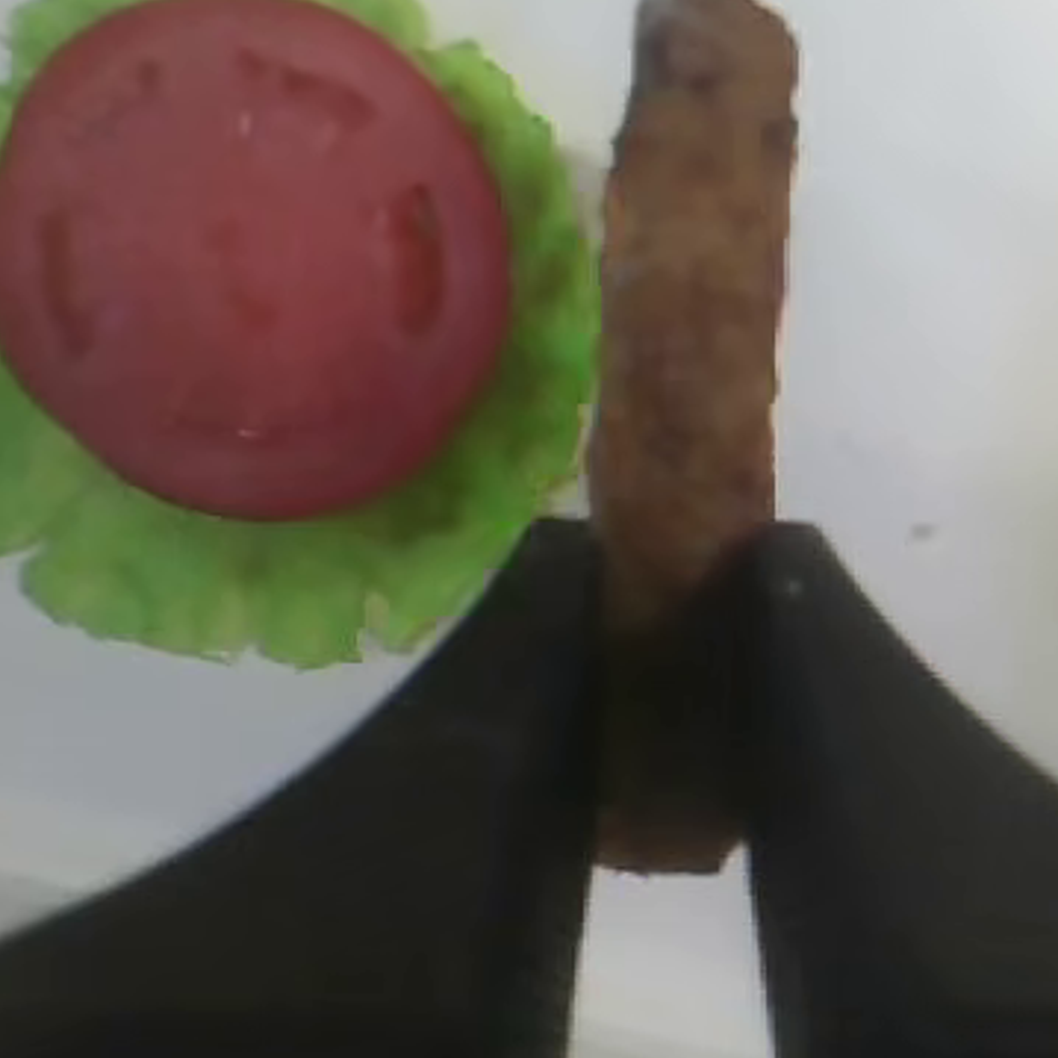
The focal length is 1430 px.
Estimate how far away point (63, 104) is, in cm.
23.1
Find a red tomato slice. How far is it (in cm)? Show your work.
Pixel: (243, 234)
Endpoints: (40, 71), (450, 430)
Apparent size = sqrt((450 - 40)**2 + (430 - 71)**2) = 545 px
Real size ~ 8.7 cm
Depth = focal length * real size / apparent size = 1430 * 8.7 / 545 = 22.8 cm
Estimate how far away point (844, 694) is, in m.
0.088
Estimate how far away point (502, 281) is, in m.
0.230
